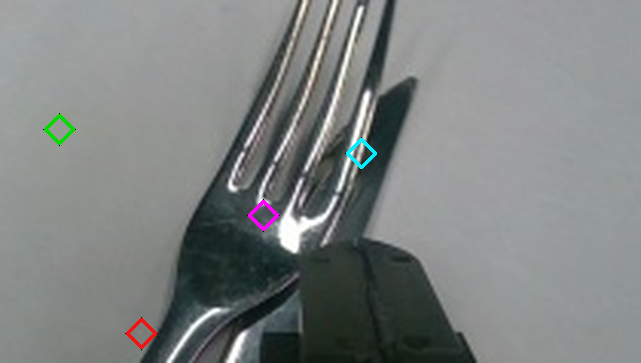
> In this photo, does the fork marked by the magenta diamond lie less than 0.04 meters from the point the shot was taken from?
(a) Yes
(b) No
b
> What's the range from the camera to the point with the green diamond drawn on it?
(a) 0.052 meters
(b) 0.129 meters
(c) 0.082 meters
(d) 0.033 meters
b
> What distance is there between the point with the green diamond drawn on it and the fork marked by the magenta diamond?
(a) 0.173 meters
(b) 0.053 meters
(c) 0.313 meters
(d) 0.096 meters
b
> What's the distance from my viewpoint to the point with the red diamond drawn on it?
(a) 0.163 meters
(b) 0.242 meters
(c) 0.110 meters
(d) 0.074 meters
c
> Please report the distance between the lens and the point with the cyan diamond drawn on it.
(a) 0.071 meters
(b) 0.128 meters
b
